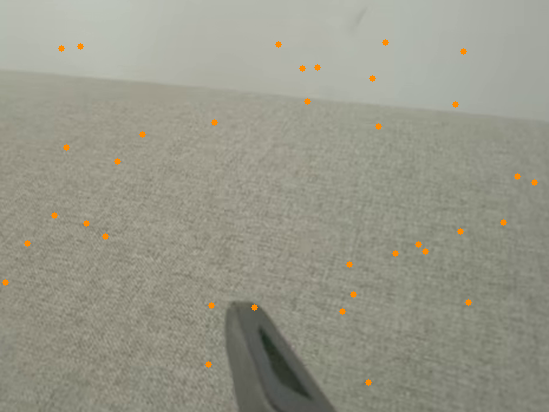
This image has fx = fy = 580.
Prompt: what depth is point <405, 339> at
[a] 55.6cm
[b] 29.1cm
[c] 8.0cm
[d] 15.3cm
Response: d

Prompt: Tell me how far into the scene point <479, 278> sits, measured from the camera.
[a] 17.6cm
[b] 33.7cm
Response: a

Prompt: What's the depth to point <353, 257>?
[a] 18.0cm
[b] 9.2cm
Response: a

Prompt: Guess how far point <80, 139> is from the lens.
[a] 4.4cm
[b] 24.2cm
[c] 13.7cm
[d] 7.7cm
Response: b

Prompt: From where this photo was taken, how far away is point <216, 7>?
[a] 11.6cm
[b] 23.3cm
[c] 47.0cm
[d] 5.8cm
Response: c

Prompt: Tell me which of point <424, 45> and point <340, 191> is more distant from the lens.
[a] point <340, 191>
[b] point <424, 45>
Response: b

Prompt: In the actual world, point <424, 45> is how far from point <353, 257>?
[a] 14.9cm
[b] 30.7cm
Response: b

